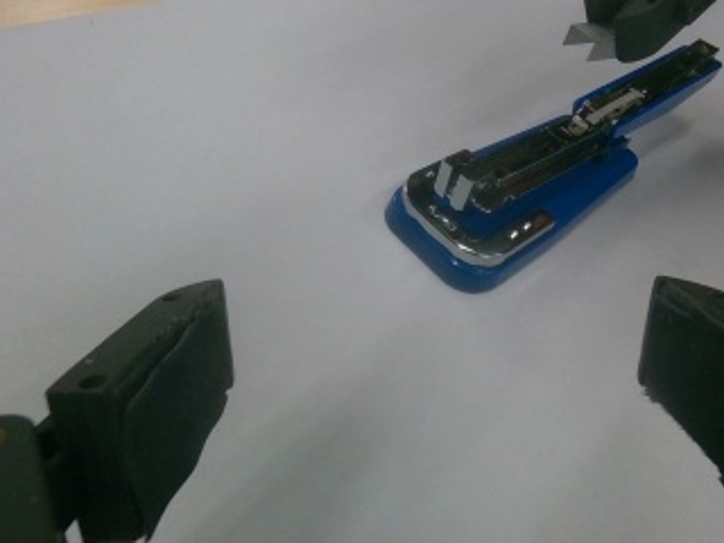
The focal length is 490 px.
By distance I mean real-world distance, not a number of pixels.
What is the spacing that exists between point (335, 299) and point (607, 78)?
0.254 m

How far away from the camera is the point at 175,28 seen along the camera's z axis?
11.26 inches

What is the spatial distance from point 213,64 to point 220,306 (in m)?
0.220

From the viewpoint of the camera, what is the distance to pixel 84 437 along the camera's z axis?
65 millimetres

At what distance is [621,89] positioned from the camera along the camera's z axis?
238 millimetres

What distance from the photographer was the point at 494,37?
0.326m

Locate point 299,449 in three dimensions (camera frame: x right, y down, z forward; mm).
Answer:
(-18, 53, 149)

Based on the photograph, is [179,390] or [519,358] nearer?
[179,390]

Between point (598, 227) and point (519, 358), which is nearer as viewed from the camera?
point (519, 358)

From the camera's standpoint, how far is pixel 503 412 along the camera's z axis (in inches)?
6.38

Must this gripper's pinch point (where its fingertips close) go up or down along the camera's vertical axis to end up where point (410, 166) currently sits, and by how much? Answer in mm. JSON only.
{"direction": "up", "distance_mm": 58}

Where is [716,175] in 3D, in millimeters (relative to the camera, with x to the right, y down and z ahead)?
(195, -53, 259)

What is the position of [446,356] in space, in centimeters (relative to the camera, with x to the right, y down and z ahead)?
(3.0, 3.0, 17.3)

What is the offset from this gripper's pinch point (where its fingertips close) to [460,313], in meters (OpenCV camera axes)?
(0.022, 0.008, 0.072)

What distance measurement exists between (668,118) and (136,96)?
300mm

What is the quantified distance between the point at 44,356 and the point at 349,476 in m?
0.103

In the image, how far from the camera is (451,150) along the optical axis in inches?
9.67

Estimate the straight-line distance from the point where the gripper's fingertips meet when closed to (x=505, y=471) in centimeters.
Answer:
7.2

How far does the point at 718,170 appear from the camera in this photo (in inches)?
10.32

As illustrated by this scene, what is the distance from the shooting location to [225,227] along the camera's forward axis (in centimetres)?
19.9

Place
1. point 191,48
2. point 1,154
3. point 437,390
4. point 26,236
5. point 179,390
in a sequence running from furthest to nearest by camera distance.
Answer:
1. point 191,48
2. point 1,154
3. point 26,236
4. point 437,390
5. point 179,390

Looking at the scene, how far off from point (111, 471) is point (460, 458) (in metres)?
0.112

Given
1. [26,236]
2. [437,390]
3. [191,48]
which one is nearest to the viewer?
[437,390]

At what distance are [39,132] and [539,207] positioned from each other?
219 mm

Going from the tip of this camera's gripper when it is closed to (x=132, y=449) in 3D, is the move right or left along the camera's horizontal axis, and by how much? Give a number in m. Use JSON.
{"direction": "left", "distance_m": 0.046}

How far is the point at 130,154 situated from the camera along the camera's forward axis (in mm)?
218

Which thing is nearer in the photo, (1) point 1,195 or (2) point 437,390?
(2) point 437,390
